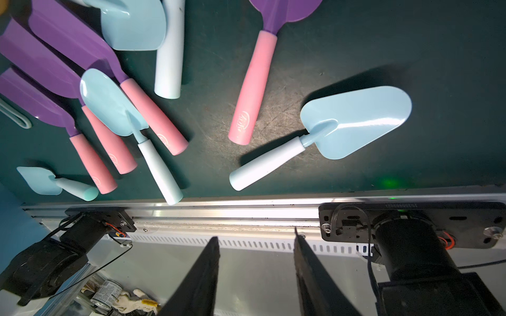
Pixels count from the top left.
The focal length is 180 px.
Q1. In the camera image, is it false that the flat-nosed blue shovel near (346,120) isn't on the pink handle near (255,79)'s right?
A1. yes

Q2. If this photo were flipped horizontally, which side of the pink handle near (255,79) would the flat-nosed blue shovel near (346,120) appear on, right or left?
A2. left

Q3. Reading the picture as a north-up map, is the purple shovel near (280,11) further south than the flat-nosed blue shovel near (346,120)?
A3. no

